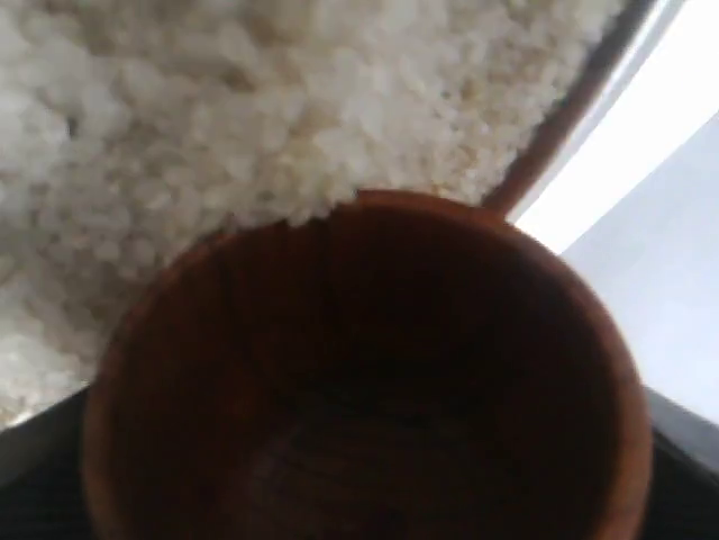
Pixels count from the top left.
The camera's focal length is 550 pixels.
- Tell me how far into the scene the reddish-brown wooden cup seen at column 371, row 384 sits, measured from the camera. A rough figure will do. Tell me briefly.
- That's 0.12 metres.
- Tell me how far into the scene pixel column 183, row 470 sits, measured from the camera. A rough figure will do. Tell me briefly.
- That's 0.09 metres.
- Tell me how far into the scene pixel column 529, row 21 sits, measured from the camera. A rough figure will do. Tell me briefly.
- That's 0.09 metres.
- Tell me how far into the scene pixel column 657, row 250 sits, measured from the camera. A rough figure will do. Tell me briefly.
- That's 0.43 metres.
